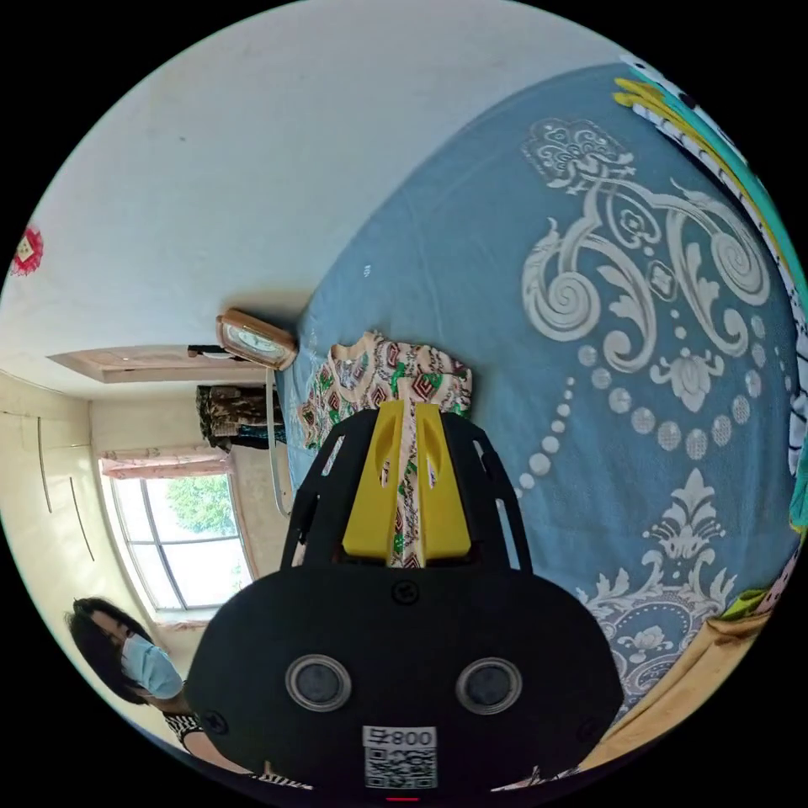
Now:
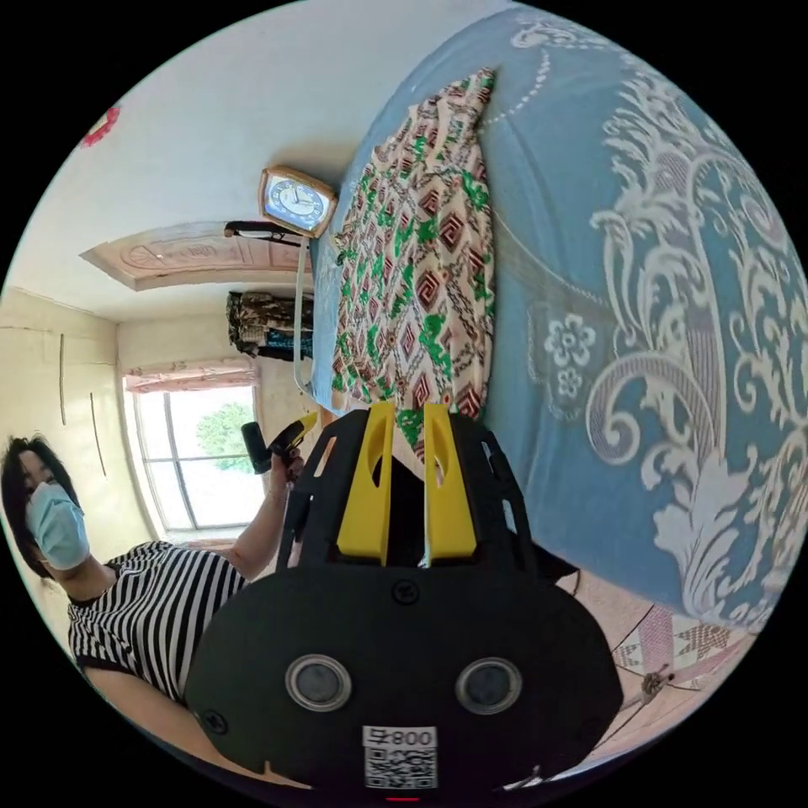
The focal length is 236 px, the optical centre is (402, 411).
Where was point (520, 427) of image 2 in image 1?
hidden
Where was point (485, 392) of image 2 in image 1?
hidden
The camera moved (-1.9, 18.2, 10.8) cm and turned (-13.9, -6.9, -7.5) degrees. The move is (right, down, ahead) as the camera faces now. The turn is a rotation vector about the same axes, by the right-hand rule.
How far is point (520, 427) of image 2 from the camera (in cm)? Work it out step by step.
In image 1: hidden, so can't triangulate
Depth by eye ≈ 16.6 cm
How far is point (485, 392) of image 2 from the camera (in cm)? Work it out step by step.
In image 1: hidden, so can't triangulate
Depth by eye ≈ 19.2 cm
